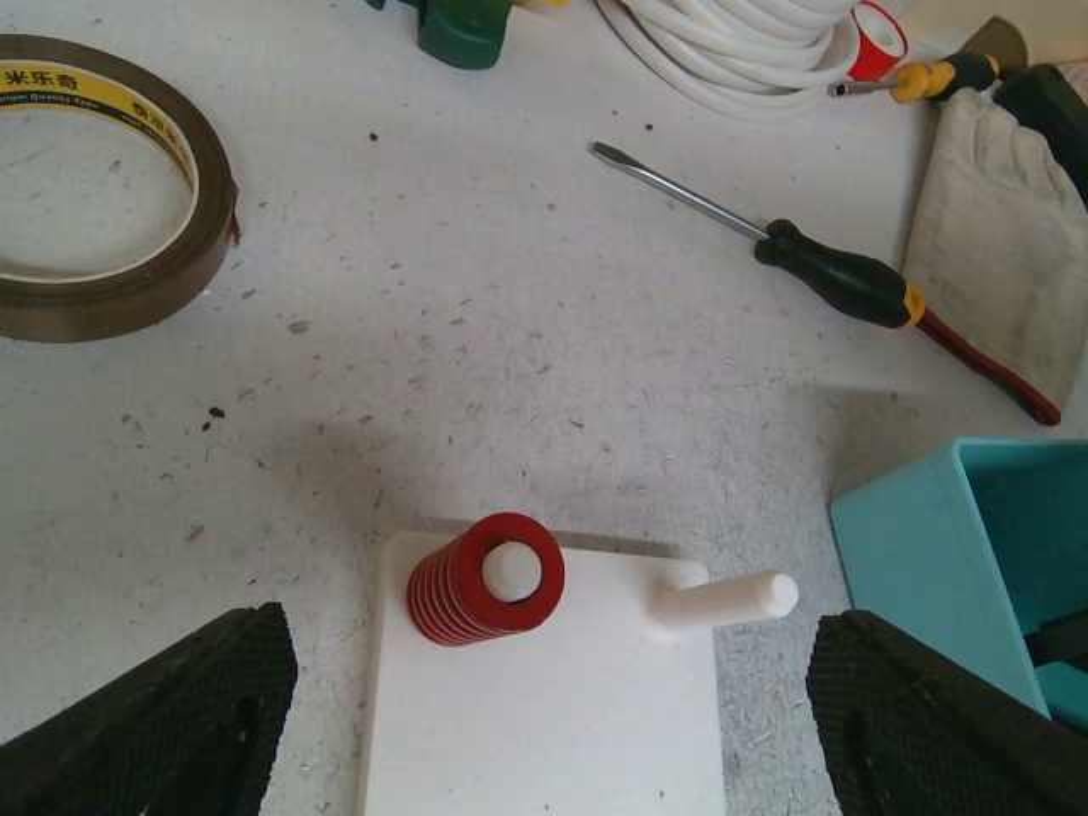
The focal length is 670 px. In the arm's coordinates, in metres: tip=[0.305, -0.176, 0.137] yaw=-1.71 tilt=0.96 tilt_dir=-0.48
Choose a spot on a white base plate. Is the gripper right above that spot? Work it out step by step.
White base plate: pixel (580, 714)
Going straight down, the gripper lands at: (394, 687)
Gap right in the image ≈ 0.060 m
Gap up in the image ≈ -0.007 m
Image right, in the arm's axes = (cos(yaw), sin(yaw)) = (cos(-1.71), sin(-1.71)) = (-0.139, -0.990)
Image up, in the arm's axes = (-sin(yaw), cos(yaw)) = (0.990, -0.139)
Move = gap right × image right + gap up × image up = 0.060 × (-0.139, -0.990) + (-0.007) × (0.990, -0.139) = (-0.015, -0.058) m
New position = tip + move = (0.305, -0.176) + (-0.015, -0.058) = (0.290, -0.234) m
Length of the move = √((-0.015)² + (-0.058)²) = 0.060 m
Lined up (within 0.02 m)? 0.060 ≥ 0.02, so no
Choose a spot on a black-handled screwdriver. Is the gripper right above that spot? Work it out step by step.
Black-handled screwdriver: pixel (862, 288)
Going straight down, the gripper lands at: (394, 687)
Gap right in the image ≈ 0.219 m
Gap up in the image ≈ 0.195 m
Image right, in the arm's axes = (cos(yaw), sin(yaw)) = (cos(-1.71), sin(-1.71)) = (-0.139, -0.990)
Image up, in the arm's axes = (-sin(yaw), cos(yaw)) = (0.990, -0.139)
Move = gap right × image right + gap up × image up = 0.219 × (-0.139, -0.990) + 0.195 × (0.990, -0.139) = (0.163, -0.244) m
New position = tip + move = (0.305, -0.176) + (0.163, -0.244) = (0.468, -0.420) m
Length of the move = √(0.163² + (-0.244)²) = 0.293 m
Lined up (within 0.02 m)? 0.293 ≥ 0.02, so no
